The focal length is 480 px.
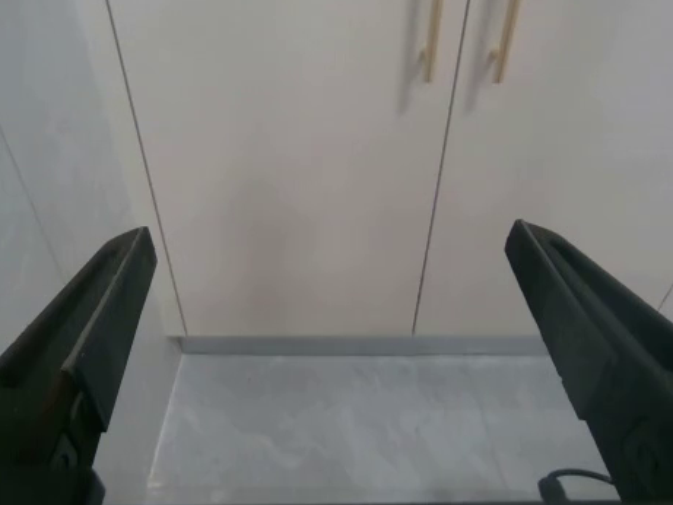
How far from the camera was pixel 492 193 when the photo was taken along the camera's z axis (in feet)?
2.23

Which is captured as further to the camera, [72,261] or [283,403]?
[283,403]

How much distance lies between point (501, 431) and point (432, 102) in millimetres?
555

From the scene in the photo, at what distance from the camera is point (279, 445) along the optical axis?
0.78m

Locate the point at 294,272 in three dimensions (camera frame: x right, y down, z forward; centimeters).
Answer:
(-6.7, 3.2, 73.8)

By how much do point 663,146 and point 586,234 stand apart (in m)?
0.15

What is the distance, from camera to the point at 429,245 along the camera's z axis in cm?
72.7

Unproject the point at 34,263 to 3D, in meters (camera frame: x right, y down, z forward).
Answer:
(-0.293, 0.011, 0.436)

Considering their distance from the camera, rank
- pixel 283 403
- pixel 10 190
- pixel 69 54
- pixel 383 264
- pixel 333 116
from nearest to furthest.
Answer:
pixel 10 190 < pixel 69 54 < pixel 333 116 < pixel 383 264 < pixel 283 403

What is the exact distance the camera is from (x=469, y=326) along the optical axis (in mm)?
835

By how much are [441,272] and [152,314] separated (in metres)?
0.47

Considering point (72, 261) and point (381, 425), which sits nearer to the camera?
point (72, 261)

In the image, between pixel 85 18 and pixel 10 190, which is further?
pixel 85 18

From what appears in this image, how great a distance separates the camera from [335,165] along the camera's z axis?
0.64 m

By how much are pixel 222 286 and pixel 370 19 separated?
1.424 ft

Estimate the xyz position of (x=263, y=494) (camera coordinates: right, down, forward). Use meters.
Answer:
(-0.112, 0.371, 0.711)

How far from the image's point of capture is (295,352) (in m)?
0.92

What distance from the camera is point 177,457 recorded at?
0.75m

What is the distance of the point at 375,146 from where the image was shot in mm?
626

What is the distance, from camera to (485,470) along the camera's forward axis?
759mm

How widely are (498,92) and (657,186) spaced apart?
282mm

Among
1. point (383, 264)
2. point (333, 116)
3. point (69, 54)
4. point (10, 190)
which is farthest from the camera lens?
point (383, 264)

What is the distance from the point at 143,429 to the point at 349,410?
346 millimetres
